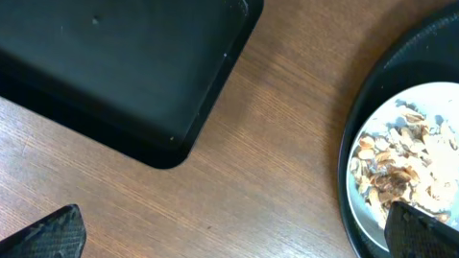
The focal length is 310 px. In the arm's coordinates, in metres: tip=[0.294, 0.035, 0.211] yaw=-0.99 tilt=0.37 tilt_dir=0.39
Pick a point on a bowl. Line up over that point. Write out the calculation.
Bowl: at (451, 103)
Spot straight below the gripper: (220, 122)
Error right in the picture ≈ 0.241 m
Error up in the picture ≈ 0.021 m
Picture right, in the arm's axes = (cos(yaw), sin(yaw)) = (cos(-0.99), sin(-0.99)) = (0.549, -0.836)
Picture up, in the arm's axes = (-sin(yaw), cos(yaw)) = (0.836, 0.549)
Move = error right * picture right + error up * picture up = 0.241 * (0.549, -0.836) + 0.021 * (0.836, 0.549) = (0.150, -0.190) m
New position = tip + move = (0.294, 0.035) + (0.150, -0.190) = (0.444, -0.155) m
Distance to move = sqrt(0.150^2 + (-0.190)^2) = 0.242 m
Already lined up (within 0.02 m)? 0.242 >= 0.02, so no
